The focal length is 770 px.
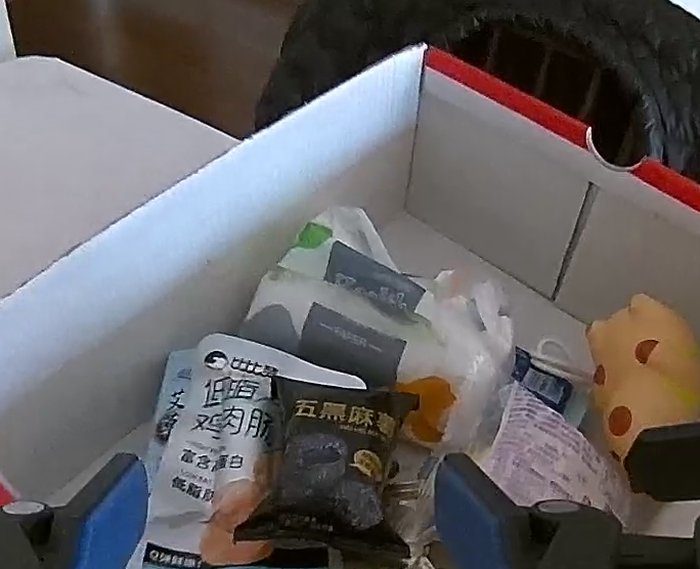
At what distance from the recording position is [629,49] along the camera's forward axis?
1.922 feet

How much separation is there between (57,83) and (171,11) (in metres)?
1.826

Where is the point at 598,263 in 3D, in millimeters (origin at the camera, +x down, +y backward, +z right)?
(-10, -359, 121)

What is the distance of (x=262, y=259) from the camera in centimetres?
34.2

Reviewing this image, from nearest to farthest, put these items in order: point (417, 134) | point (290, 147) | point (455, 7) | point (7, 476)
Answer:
point (7, 476)
point (290, 147)
point (417, 134)
point (455, 7)

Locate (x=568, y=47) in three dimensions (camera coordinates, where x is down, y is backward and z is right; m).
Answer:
(-0.199, -0.609, 0.187)

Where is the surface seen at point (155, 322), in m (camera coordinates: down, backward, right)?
(0.015, -0.300, -0.078)

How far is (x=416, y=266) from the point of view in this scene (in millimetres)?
405

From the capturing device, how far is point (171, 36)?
2071mm

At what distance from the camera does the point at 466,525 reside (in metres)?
0.116

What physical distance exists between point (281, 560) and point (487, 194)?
217 mm

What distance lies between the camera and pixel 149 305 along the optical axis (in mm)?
292

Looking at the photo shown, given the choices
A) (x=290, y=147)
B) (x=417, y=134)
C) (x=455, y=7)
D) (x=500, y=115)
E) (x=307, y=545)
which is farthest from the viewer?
(x=455, y=7)

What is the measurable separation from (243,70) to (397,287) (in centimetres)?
177.2

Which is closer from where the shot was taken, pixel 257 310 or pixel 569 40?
pixel 257 310

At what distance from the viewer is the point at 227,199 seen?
0.985 feet

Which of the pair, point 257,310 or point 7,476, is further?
point 257,310

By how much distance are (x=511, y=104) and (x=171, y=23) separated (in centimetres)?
200.7

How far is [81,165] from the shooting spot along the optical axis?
454 mm

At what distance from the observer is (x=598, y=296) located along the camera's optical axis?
0.371 metres

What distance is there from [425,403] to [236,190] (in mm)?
113

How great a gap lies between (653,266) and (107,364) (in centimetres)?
24.3

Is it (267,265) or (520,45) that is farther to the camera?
(520,45)
